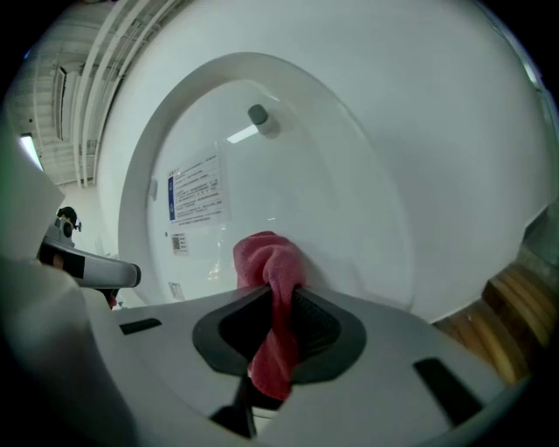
1. What is the depth value of pixel 257,274?
Seen from the camera, pixel 257,274 lies at a depth of 11cm.
2. Estimate how far from the lens pixel 219,259 is.
The estimated depth of pixel 219,259 from the camera is 17cm.
3. Estimate the distance from the camera to pixel 379,172.
Pixel 379,172 lies at roughly 11cm from the camera.
4. Estimate how far from the lens the cloth at 271,261 is.
Relative to the camera, the cloth at 271,261 sits at a depth of 11cm.
5. how far pixel 379,172 from the cloth at 271,261
The vector from pixel 379,172 to the cloth at 271,261 has a length of 13cm.
6. Is pixel 363,232 less than 9cm from the camera?
No
7. Tell me how far into the scene pixel 350,288 sits, measured from the camera.
The camera's distance to pixel 350,288 comes out to 12cm.
